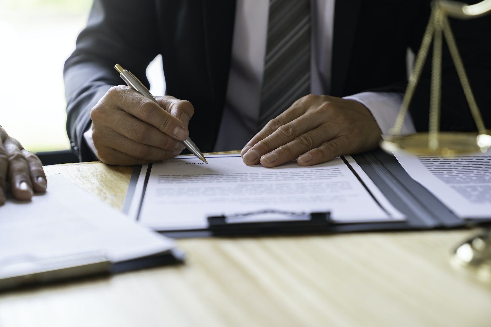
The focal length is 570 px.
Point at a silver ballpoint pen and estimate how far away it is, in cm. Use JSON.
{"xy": [147, 94], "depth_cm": 56.0}
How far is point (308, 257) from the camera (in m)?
0.373
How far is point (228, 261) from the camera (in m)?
0.370
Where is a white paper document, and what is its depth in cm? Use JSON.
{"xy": [253, 192], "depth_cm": 45.9}
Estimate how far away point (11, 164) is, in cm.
48.2
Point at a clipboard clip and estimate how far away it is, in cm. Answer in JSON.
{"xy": [269, 225], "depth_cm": 40.2}
